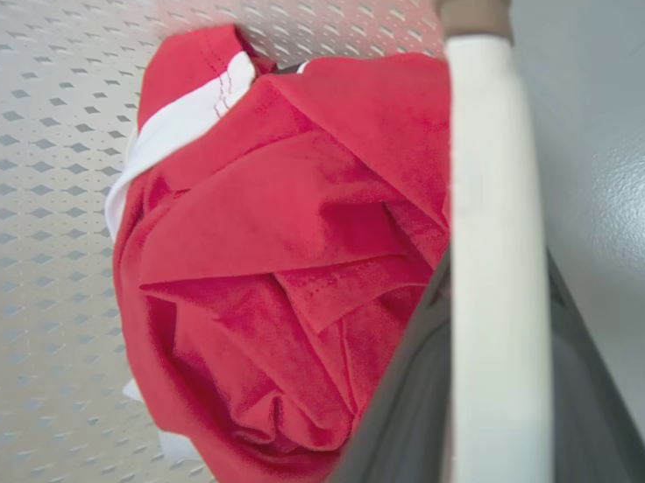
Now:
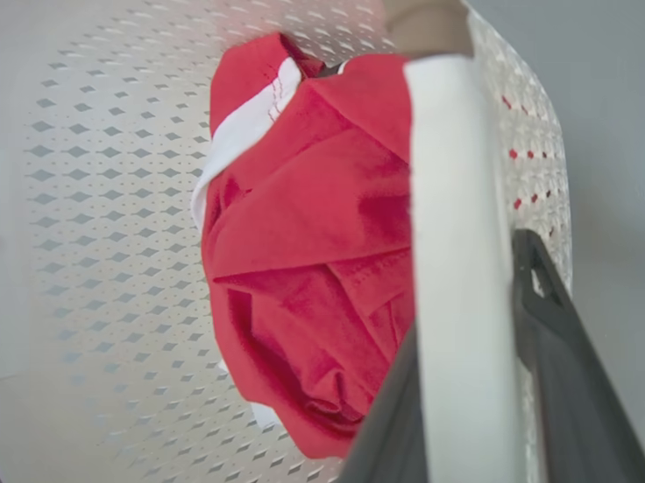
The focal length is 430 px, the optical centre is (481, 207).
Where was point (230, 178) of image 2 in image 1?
moved
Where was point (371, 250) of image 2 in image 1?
moved
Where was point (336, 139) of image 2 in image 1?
moved
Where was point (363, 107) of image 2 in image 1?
moved
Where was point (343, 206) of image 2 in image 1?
moved
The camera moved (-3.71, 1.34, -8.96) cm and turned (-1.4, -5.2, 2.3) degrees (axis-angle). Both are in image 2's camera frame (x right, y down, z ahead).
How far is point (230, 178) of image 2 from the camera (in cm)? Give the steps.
Same point in image 1: it moved, so can't triangulate
Depth by eye ≈ 17.9 cm
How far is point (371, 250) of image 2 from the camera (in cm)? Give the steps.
Same point in image 1: it moved, so can't triangulate
Depth by eye ≈ 14.5 cm
